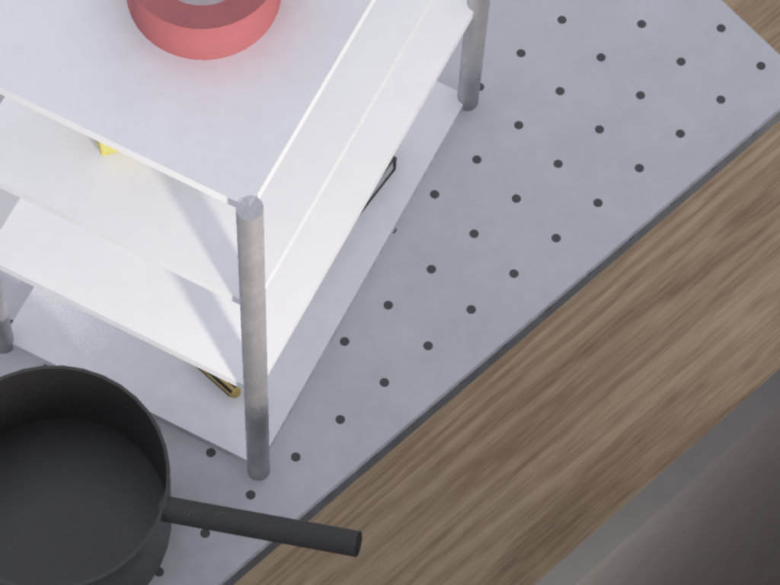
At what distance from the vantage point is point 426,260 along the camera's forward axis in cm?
283.4

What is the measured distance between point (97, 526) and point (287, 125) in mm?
586

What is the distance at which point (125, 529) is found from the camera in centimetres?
272.3

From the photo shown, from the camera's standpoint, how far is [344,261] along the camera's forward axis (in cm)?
281.9

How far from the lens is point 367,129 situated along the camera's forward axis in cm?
267.0

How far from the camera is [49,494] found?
2.733 m

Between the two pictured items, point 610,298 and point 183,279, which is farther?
point 610,298

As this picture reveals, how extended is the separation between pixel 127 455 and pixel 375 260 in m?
0.286

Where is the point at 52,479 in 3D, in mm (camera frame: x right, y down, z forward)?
(-295, 163, 2739)

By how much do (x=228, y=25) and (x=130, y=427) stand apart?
1.898ft

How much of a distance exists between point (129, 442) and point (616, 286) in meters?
1.096

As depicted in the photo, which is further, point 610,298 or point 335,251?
point 610,298

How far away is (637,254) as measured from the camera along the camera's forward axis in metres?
3.738

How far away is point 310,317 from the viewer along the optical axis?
2.797 m

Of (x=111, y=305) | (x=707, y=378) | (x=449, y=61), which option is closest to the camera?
(x=111, y=305)

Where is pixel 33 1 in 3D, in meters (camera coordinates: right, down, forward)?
(-0.261, -0.214, 2.303)

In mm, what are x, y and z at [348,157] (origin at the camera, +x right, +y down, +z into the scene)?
(-35, -115, 2660)

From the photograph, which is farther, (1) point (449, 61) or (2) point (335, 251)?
(1) point (449, 61)

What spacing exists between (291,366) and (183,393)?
9.8 centimetres

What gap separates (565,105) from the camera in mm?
2899

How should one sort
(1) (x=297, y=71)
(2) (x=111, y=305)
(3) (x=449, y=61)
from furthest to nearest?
(3) (x=449, y=61) → (2) (x=111, y=305) → (1) (x=297, y=71)

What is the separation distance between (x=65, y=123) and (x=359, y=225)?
0.601m

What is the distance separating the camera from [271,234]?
2.432 meters
